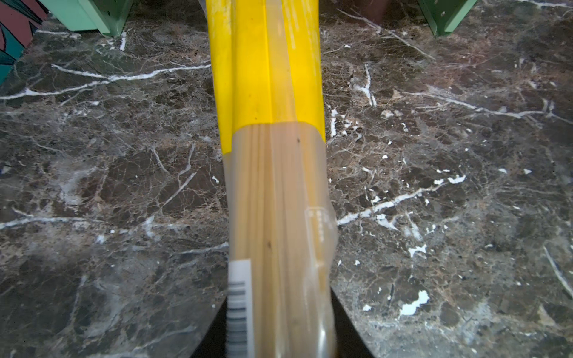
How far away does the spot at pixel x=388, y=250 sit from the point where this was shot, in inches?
7.6 inches.
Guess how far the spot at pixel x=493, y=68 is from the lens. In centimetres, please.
29.1 centimetres.
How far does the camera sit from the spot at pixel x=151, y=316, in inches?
6.6 inches.
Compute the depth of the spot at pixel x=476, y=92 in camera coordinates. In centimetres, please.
27.3 centimetres.
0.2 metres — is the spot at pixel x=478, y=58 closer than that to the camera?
No.
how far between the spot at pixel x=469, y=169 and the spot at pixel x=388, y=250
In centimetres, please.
13.8 centimetres.
